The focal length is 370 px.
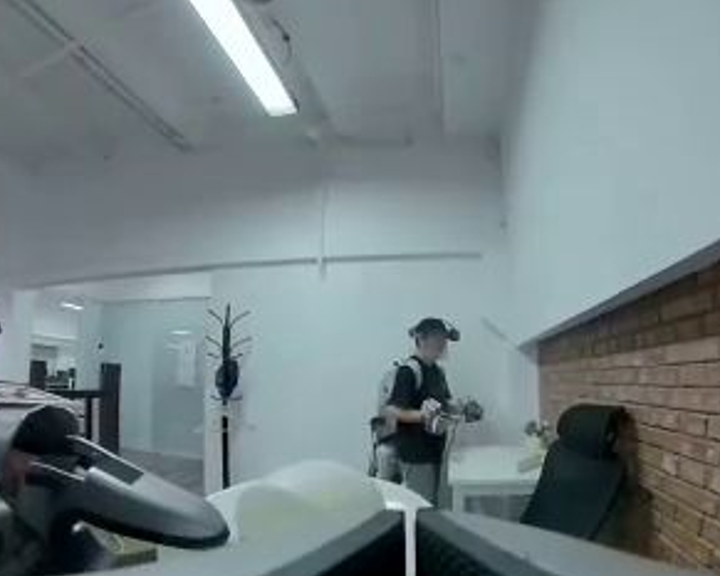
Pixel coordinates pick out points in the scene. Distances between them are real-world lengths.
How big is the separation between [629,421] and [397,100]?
264.9 cm

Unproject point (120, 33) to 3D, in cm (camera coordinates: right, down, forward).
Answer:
(-167.1, -176.1, 216.0)

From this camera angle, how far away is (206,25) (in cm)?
166.5

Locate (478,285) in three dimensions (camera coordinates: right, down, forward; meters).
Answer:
(0.871, -0.027, 2.663)

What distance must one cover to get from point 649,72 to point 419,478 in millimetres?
2145

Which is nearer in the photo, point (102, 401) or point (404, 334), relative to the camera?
point (404, 334)

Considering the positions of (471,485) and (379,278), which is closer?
(471,485)

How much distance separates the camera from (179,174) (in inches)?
139.07

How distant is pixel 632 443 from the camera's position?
93.6 centimetres

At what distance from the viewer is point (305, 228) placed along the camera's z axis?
10.136ft

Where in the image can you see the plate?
(273, 508)

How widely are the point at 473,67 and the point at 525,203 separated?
974mm

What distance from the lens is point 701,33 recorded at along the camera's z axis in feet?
1.391

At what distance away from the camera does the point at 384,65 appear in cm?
240.3

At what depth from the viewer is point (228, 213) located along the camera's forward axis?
3.297 metres

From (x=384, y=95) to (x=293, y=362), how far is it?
214.4 centimetres

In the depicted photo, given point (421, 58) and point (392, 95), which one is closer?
point (421, 58)

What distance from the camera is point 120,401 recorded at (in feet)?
11.174
